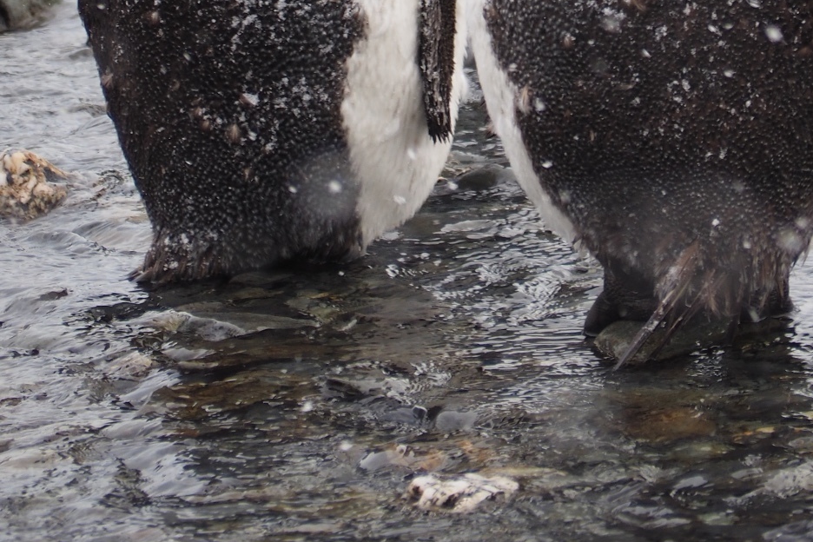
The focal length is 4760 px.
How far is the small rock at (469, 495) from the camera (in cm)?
437.1
